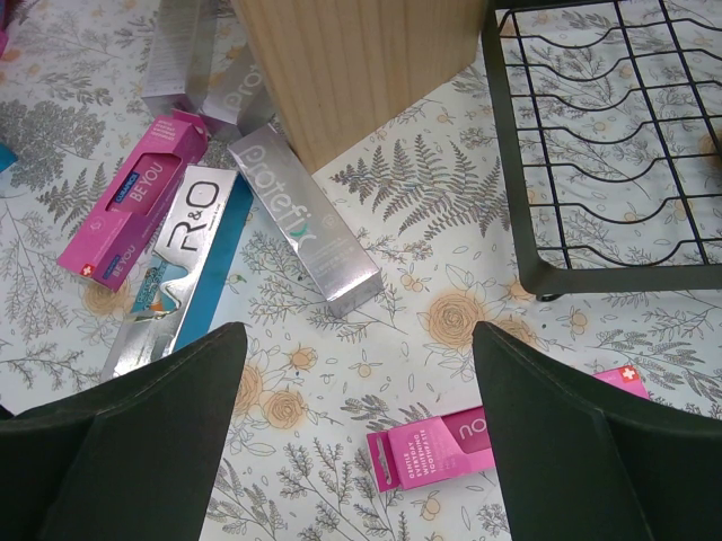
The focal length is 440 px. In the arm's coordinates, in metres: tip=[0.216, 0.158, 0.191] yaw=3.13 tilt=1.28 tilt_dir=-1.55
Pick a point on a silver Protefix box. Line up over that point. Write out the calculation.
Silver Protefix box: at (182, 50)
Spot straight below the gripper: (390, 403)
Error right in the image ~ -0.189 m
Error up in the image ~ 0.322 m
Image right, in the arm's axes = (cos(yaw), sin(yaw)) = (cos(3.13), sin(3.13)) = (-1.000, 0.012)
Image up, in the arm's axes = (-sin(yaw), cos(yaw)) = (-0.012, -1.000)
Move = error right * image right + error up * image up = -0.189 * (-1.000, 0.012) + 0.322 * (-0.012, -1.000) = (0.185, -0.324) m
Goal = tip + move = (0.216, 0.158) + (0.185, -0.324) = (0.401, -0.166) m
Distance to move = sqrt(0.185**2 + (-0.324)**2) = 0.373 m
Lined up already (within 0.02 m)? 0.373 >= 0.02, so no
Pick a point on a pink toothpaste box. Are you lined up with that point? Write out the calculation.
Pink toothpaste box: at (131, 209)
Spot straight below the gripper: (390, 403)
Error right in the image ~ -0.213 m
Error up in the image ~ 0.157 m
Image right, in the arm's axes = (cos(yaw), sin(yaw)) = (cos(3.13), sin(3.13)) = (-1.000, 0.012)
Image up, in the arm's axes = (-sin(yaw), cos(yaw)) = (-0.012, -1.000)
Move = error right * image right + error up * image up = -0.213 * (-1.000, 0.012) + 0.157 * (-0.012, -1.000) = (0.211, -0.160) m
Goal = tip + move = (0.216, 0.158) + (0.211, -0.160) = (0.427, -0.002) m
Distance to move = sqrt(0.211**2 + (-0.160)**2) = 0.265 m
Lined up (within 0.02 m)? 0.265 >= 0.02, so no
